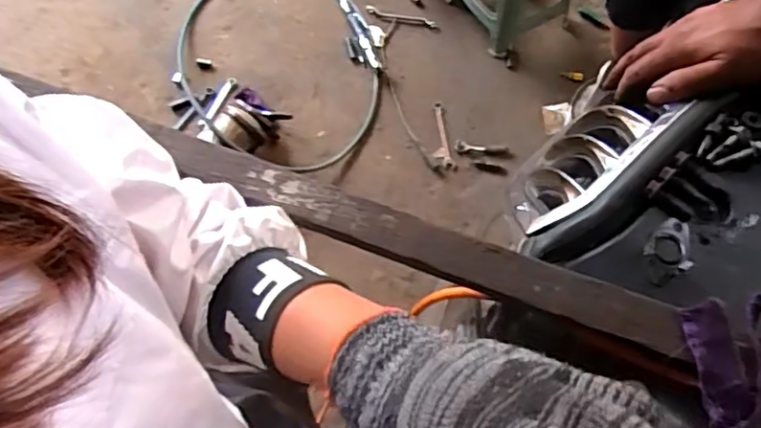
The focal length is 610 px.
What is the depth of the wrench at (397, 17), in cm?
191.9
